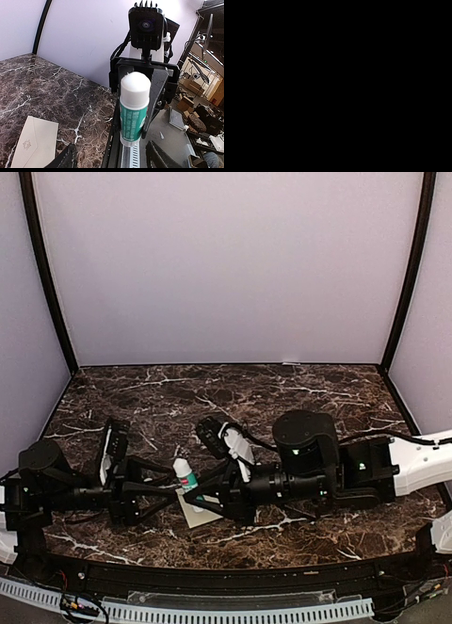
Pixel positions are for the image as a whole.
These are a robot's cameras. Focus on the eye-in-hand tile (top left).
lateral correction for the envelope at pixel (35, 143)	8.0 inches to the left
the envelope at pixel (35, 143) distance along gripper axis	4.2 inches
